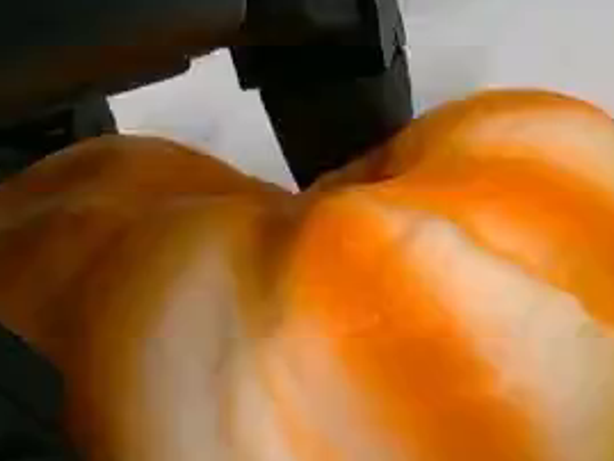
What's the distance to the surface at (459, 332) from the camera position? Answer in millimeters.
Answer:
~103 mm.
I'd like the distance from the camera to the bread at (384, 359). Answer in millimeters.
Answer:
~102 mm.
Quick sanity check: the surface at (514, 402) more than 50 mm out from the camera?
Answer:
Yep.
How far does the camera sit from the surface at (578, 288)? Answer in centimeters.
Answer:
~10.8 cm.
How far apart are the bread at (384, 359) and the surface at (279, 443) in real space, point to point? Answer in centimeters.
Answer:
~1.5 cm.
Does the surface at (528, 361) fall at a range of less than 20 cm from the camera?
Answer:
Yep.
